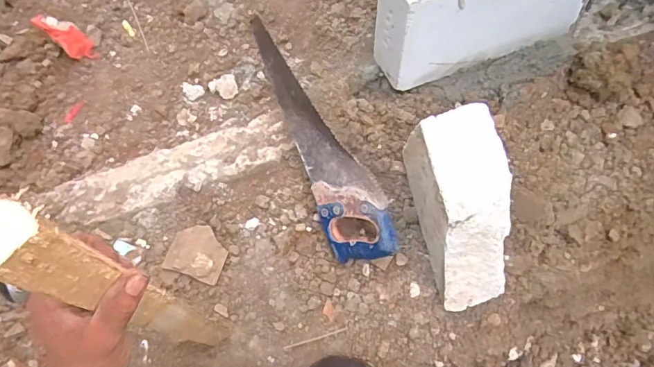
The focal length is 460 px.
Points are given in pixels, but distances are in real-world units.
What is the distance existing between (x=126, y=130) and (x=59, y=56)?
25.2cm

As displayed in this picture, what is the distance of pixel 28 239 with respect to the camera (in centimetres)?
24.5

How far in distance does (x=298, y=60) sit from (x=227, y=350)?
0.57m

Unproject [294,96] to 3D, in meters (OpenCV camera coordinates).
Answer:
(-0.054, -0.145, 0.761)

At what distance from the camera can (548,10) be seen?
2.593ft

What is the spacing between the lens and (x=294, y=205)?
32.03 inches

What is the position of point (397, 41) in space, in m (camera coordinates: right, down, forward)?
(0.112, -0.226, 0.731)

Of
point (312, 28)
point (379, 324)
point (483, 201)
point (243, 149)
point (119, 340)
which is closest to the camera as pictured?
point (119, 340)

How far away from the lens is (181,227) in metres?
0.81

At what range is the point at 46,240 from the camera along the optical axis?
0.26m

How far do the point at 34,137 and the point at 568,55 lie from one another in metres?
1.03

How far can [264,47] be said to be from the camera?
0.78 meters

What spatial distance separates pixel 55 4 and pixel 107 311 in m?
0.96

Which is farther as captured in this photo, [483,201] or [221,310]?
[221,310]

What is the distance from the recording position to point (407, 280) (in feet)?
2.48

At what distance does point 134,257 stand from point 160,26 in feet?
1.76

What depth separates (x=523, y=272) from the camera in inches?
29.99

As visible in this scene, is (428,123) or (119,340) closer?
(119,340)

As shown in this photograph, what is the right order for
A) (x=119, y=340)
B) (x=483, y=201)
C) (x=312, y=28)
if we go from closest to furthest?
(x=119, y=340)
(x=483, y=201)
(x=312, y=28)

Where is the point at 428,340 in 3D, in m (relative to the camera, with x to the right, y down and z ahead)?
(0.165, 0.256, 0.749)

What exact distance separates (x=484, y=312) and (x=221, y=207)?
481 millimetres

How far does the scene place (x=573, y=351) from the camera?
0.86m
